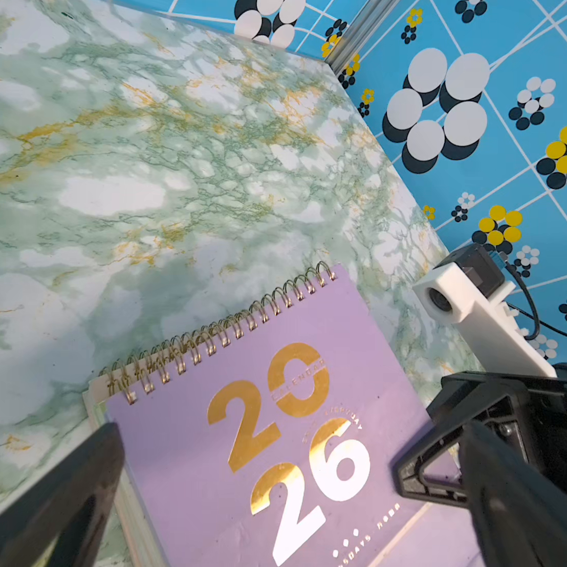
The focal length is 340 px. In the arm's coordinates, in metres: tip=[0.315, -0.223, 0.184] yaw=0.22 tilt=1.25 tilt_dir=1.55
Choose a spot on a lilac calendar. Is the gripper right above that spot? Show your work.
Lilac calendar: at (266, 440)
Spot straight below the gripper: (154, 486)
Error right in the picture ≈ 0.048 m
Error up in the picture ≈ 0.021 m
Picture right, in the arm's axes = (cos(yaw), sin(yaw)) = (cos(0.22), sin(0.22)) = (0.976, 0.218)
Picture up, in the arm's axes = (-sin(yaw), cos(yaw)) = (-0.218, 0.976)
Move = error right × picture right + error up × picture up = 0.048 × (0.976, 0.218) + 0.021 × (-0.218, 0.976) = (0.042, 0.031) m
Target = tip + move = (0.315, -0.223) + (0.042, 0.031) = (0.357, -0.192) m
Distance to move = √(0.042² + 0.031²) = 0.052 m
Lined up (within 0.02 m)? 0.052 ≥ 0.02, so no
